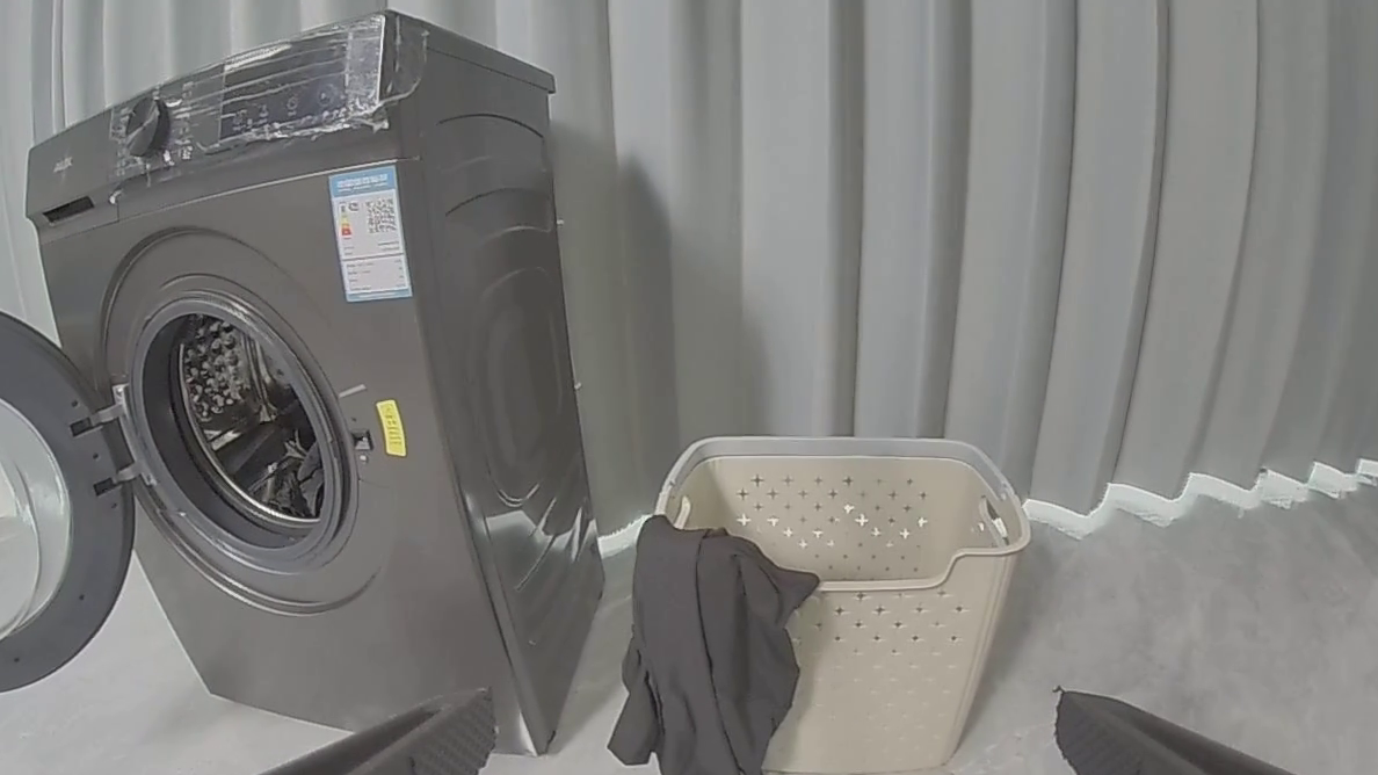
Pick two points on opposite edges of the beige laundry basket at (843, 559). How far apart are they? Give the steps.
Physical size ≈ 42.7 cm
Edges: (843, 439), (843, 772)
Apparent size = 772 - 439 = 333 px
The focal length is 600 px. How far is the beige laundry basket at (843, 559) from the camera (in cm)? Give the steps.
Distance from the camera = focal length * physical size / apparent size = 600 * 42.7 / 333 = 76.9 cm
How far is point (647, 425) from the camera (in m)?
1.123
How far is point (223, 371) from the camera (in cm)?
76.1
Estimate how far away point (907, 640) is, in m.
0.595
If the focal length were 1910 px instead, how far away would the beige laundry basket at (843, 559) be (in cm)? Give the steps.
Distance from the camera = focal length * physical size / apparent size = 1910 * 42.7 / 333 = 244.9 cm
